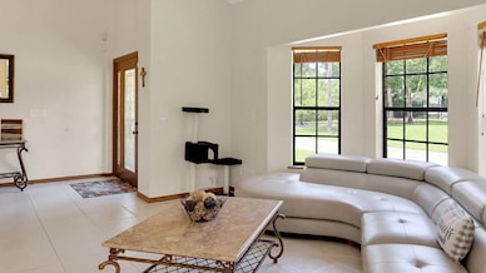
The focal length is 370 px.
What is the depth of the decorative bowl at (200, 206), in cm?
270.7
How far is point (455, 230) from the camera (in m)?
2.414
